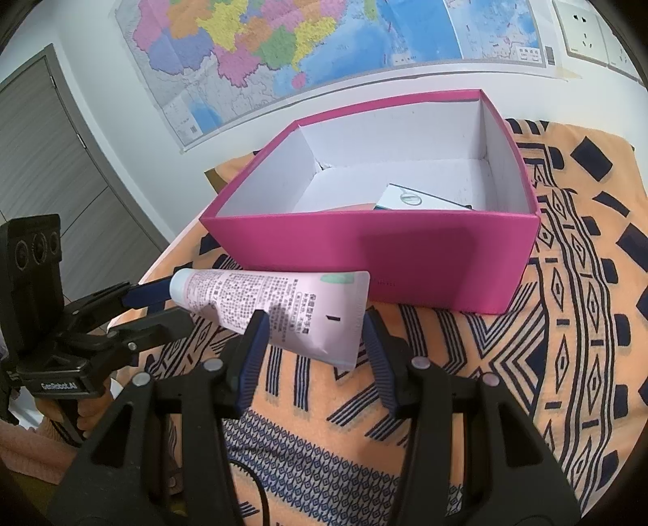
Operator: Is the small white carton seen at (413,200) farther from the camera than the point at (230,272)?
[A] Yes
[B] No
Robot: A
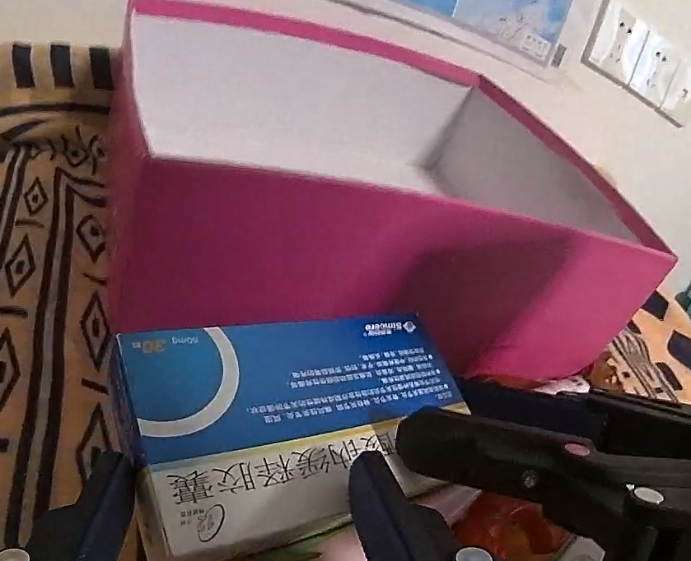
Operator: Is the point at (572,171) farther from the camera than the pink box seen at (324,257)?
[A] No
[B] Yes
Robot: B
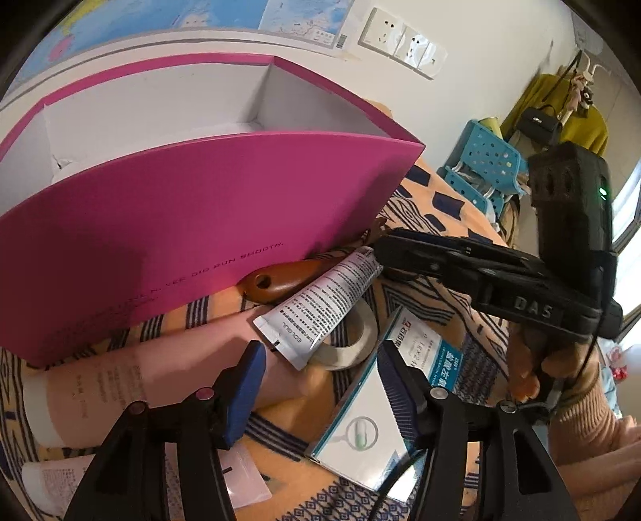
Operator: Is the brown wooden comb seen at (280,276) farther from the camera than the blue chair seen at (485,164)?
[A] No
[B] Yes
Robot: A
